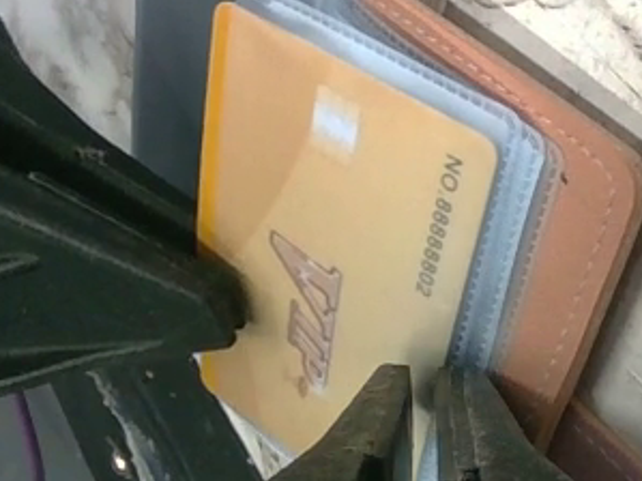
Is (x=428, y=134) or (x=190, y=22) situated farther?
(x=190, y=22)

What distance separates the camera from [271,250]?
16.7 centimetres

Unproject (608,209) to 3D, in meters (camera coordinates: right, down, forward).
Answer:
(0.036, -0.004, 0.114)

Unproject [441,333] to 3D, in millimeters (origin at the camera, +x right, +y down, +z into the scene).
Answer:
(19, 15, 144)

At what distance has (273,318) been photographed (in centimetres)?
17.2

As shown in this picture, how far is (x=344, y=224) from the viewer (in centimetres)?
15.2

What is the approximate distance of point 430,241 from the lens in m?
0.14

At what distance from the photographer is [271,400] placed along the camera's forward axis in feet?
0.60

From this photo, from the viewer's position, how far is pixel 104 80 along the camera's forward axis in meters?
0.30

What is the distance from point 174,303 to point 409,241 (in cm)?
4.7

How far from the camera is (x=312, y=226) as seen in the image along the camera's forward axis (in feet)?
0.52

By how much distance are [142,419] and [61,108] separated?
0.509ft

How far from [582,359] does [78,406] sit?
293 millimetres

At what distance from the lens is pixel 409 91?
0.14 meters

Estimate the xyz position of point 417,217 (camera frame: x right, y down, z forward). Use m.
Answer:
(0.015, -0.003, 0.140)

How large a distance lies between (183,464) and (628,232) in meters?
0.21

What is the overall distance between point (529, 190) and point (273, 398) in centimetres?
7.8

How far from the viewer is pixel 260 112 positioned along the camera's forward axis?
0.16m

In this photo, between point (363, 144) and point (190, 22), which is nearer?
point (363, 144)
